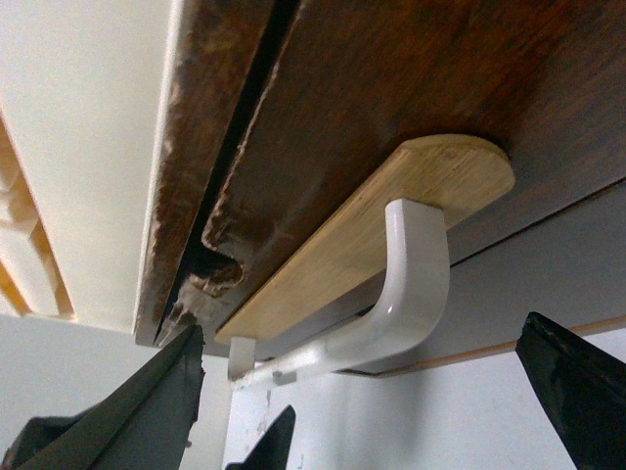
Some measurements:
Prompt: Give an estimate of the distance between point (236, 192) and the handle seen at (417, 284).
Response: About 4.7 cm

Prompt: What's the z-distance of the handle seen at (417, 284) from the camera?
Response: About 8.1 cm

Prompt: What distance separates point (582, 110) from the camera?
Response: About 6.8 cm

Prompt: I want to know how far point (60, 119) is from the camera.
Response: About 8.6 cm

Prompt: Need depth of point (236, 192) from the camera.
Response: About 9.4 cm

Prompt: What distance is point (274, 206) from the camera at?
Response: About 9.9 cm

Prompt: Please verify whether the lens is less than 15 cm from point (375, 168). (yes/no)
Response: Yes

